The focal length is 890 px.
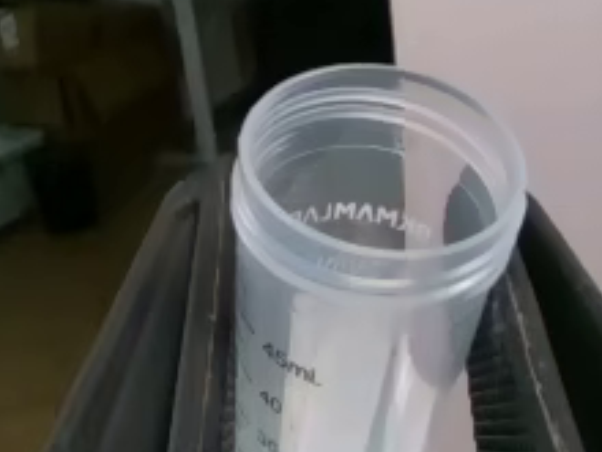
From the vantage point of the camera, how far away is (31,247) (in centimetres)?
296.7

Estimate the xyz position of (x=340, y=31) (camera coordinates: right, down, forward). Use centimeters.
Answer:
(16.8, -84.7, 388.6)

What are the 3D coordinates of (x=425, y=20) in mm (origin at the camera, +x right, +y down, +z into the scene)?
(125, -209, 910)

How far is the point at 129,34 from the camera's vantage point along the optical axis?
3491 millimetres

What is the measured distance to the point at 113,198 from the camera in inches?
128.09

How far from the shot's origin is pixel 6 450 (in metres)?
1.99

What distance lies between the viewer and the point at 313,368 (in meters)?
0.11

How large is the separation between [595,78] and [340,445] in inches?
36.48

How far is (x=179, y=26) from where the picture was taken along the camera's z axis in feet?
11.52

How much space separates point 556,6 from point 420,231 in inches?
34.47

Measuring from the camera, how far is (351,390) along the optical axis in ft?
0.36

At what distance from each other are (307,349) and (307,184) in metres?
0.02

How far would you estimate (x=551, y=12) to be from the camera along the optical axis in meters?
0.93

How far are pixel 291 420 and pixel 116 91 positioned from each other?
3466 millimetres

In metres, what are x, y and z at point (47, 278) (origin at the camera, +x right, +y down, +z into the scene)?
(-0.794, 0.163, 2.733)

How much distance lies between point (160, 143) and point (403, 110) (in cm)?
364.4

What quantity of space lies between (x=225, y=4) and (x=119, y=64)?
0.56 metres

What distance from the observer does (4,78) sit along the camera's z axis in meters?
3.25
